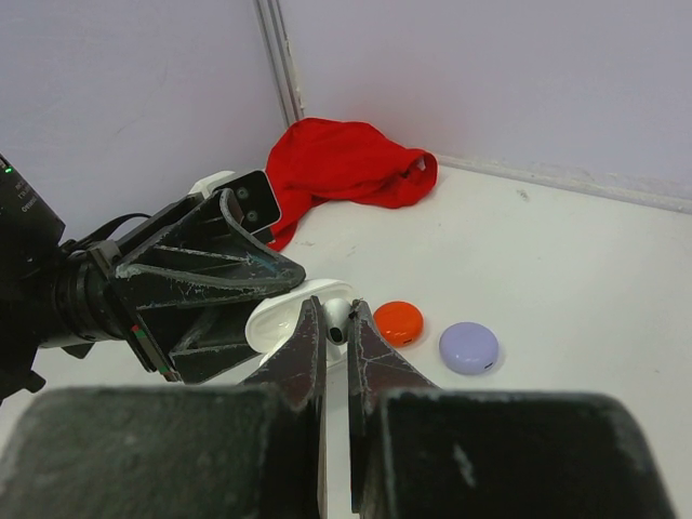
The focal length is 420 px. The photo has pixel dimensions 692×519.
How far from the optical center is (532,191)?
56.2 centimetres

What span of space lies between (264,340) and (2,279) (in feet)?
0.517

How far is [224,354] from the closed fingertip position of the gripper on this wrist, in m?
0.071

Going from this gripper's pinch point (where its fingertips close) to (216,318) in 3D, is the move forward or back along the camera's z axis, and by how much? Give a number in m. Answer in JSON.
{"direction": "forward", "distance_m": 0.049}

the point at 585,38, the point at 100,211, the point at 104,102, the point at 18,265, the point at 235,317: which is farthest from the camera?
the point at 100,211

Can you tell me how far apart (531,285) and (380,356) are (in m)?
0.372

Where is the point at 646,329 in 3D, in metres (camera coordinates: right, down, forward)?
(0.255, 0.058, 0.355)

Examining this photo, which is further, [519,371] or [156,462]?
[519,371]

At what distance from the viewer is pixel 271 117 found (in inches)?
31.96

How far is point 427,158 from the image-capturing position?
605mm

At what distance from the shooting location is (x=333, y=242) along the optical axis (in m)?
0.546

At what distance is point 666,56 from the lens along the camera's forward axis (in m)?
0.412

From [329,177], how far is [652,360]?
0.444 m

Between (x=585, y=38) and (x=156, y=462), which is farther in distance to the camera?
(x=585, y=38)

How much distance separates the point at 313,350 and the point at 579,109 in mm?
526

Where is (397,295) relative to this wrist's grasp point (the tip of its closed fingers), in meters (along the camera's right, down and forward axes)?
(0.056, 0.020, 0.295)

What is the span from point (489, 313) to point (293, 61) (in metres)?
0.608

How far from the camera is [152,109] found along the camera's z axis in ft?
2.158

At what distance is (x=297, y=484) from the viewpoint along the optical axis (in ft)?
0.158

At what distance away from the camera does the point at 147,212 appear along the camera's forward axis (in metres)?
0.706

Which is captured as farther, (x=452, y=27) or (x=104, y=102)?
(x=104, y=102)

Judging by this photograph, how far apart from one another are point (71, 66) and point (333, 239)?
427mm

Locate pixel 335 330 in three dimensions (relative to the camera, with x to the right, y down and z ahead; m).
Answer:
(-0.003, 0.019, 0.116)

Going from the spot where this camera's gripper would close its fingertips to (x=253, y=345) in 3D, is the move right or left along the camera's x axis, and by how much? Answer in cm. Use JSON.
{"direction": "left", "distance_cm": 3.4}

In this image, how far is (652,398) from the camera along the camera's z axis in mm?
305

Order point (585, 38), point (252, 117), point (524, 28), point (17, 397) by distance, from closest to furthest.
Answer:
point (17, 397), point (585, 38), point (524, 28), point (252, 117)

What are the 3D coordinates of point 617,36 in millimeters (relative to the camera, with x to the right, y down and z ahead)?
(279, -230, 428)
